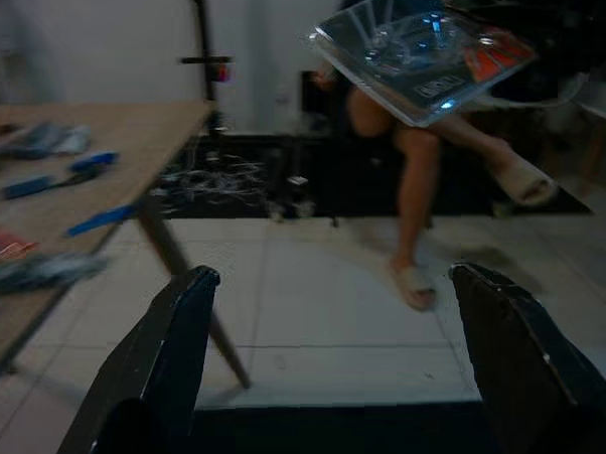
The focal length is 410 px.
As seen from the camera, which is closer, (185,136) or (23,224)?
(23,224)

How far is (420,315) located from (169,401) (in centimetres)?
119.5

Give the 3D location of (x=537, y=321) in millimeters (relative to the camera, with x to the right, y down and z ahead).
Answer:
(44, 18, 77)

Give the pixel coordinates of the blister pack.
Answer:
(421, 48)

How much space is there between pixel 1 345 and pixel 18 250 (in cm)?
10.4

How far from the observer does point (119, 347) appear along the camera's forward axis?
7.4 cm

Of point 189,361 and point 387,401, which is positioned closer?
point 189,361

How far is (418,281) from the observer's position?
127.0cm

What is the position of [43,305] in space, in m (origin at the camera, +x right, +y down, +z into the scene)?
(-0.192, 0.058, 0.300)

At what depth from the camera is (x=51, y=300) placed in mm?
307

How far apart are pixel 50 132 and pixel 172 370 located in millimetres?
608

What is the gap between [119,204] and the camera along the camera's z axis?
418mm

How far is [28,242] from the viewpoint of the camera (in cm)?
35.4

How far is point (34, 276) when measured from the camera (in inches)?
12.43

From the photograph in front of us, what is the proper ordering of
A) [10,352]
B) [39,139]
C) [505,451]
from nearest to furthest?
[505,451]
[10,352]
[39,139]

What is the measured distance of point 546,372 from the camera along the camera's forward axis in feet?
0.226

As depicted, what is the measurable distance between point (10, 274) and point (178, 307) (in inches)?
12.22

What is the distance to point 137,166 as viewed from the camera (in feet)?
1.635
